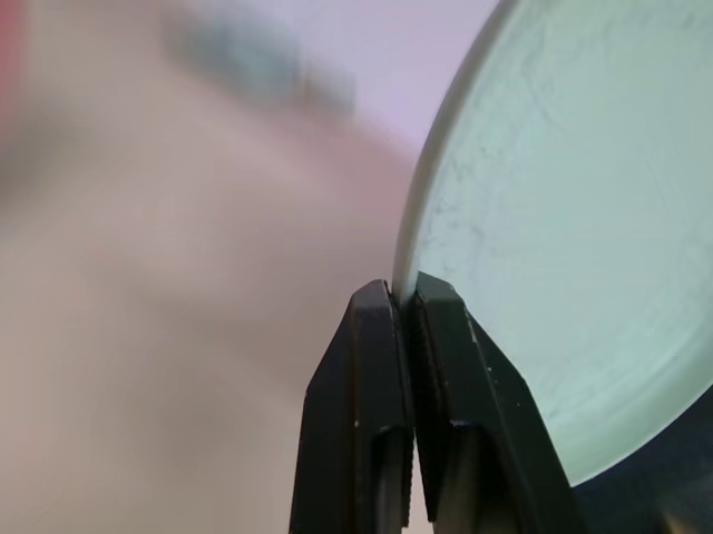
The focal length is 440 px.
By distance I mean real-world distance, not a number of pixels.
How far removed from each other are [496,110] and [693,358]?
0.477ft

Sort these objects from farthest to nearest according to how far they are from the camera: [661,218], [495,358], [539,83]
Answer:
1. [661,218]
2. [539,83]
3. [495,358]

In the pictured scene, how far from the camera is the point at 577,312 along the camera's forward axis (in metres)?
0.141

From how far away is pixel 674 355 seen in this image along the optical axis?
17.2 centimetres

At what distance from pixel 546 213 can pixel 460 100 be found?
2.23 inches

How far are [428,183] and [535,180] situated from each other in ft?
0.157

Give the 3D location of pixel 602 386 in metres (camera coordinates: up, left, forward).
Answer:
(-0.044, -0.091, 0.158)

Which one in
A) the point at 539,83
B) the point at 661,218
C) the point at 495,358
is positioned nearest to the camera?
the point at 495,358

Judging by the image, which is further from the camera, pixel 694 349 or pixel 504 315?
pixel 694 349

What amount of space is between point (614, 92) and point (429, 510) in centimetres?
10.9

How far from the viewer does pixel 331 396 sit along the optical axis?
0.065 metres

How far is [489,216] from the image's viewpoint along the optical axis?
108 millimetres

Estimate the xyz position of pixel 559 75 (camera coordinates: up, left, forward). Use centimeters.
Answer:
(4.5, -4.9, 10.2)

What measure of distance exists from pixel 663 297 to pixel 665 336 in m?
0.020

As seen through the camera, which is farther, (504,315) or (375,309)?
(504,315)

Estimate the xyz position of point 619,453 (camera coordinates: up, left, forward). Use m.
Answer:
(-0.066, -0.095, 0.154)

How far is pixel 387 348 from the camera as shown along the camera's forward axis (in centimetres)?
6.9

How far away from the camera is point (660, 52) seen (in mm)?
113

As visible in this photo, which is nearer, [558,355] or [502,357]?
[502,357]

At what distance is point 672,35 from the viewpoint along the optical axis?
0.367 ft

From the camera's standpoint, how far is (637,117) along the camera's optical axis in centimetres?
11.8

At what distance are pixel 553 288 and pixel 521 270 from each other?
0.017 meters

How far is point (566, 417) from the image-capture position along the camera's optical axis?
0.149m
